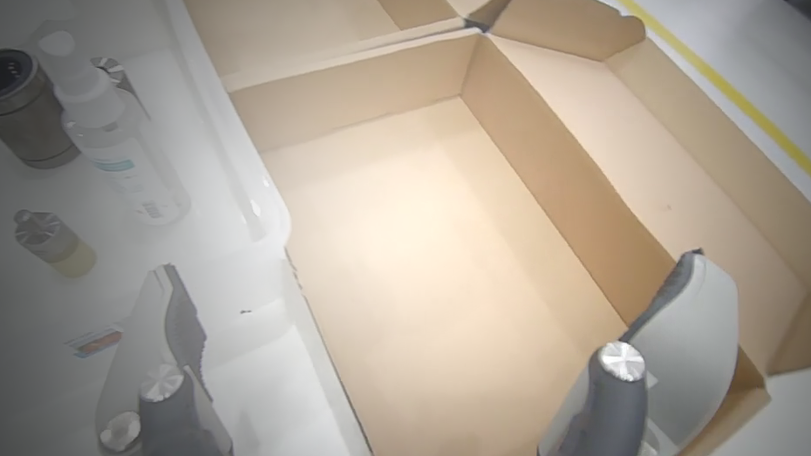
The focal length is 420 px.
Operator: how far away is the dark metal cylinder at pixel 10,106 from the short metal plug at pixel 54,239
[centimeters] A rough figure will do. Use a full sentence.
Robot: The 3D distance between the short metal plug at pixel 54,239 and the dark metal cylinder at pixel 10,106 comes to 10 centimeters.
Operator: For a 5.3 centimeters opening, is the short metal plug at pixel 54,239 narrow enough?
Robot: Yes.
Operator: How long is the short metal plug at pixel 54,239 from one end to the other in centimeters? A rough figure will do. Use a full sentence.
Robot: A ruler laid along the short metal plug at pixel 54,239 would read about 6 centimeters.
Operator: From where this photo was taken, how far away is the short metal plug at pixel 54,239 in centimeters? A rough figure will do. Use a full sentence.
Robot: The depth of the short metal plug at pixel 54,239 is 25 centimeters.
